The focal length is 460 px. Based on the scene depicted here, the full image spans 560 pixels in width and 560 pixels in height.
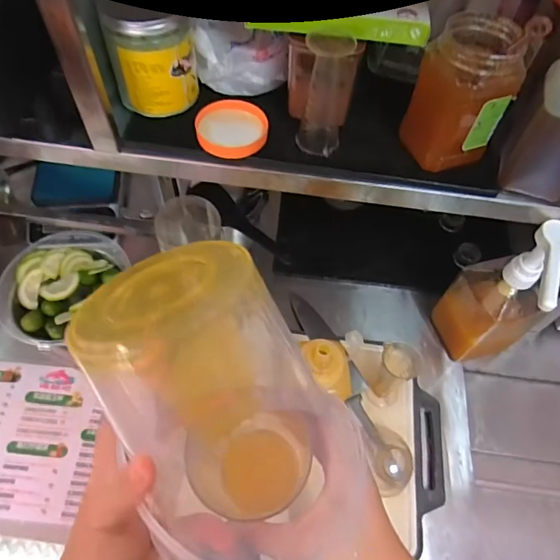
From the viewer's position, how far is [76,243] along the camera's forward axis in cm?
63.4

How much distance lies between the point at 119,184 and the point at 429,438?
0.685 m

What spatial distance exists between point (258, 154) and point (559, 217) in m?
0.361

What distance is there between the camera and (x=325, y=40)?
18.05 inches

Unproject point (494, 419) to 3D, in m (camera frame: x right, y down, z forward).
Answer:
(0.390, 0.253, 0.831)

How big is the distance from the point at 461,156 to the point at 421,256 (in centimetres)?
37.6

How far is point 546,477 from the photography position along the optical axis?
0.666 meters

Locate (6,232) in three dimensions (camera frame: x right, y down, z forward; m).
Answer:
(-0.476, -0.082, 0.798)

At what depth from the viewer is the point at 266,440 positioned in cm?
45.2

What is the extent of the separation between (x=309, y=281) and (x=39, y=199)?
502 millimetres

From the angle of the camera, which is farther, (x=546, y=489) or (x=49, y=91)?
(x=546, y=489)

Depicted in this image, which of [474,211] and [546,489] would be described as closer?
[474,211]

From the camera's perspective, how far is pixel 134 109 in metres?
0.557

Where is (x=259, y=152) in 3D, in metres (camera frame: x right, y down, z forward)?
(-0.024, -0.150, 0.540)

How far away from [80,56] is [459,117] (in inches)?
15.03

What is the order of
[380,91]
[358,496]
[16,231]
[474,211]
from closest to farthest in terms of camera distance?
[358,496] < [474,211] < [380,91] < [16,231]

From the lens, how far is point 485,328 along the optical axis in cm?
65.5

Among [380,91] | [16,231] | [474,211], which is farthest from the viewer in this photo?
[16,231]

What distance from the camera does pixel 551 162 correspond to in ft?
1.641

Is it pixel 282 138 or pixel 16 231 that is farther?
pixel 16 231

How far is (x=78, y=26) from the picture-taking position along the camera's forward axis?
418 mm

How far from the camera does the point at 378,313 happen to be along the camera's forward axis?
79.6cm

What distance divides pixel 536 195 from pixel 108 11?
514mm
